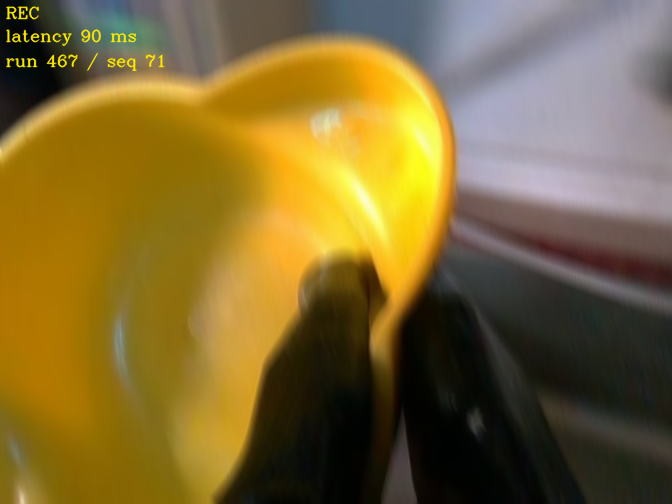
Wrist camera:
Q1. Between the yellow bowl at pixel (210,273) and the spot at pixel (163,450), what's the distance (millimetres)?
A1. Best guess: 51 mm.

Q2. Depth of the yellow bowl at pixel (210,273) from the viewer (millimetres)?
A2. I'd say 121 mm.

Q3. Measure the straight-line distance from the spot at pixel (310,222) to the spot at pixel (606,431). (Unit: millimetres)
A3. About 331 mm, straight-line.

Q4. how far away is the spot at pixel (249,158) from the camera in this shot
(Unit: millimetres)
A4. Somewhere near 105 mm.

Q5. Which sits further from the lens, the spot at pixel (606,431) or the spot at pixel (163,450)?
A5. The spot at pixel (606,431) is deeper.

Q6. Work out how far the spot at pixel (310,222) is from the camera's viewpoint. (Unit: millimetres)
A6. It's about 110 mm away.

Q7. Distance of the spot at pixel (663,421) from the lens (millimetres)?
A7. It's 296 mm away.

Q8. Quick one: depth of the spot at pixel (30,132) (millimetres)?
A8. The spot at pixel (30,132) sits about 98 mm away.

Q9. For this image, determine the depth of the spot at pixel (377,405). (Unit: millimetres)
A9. 63 mm, roughly.

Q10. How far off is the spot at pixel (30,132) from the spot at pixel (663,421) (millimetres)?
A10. roughly 391 mm

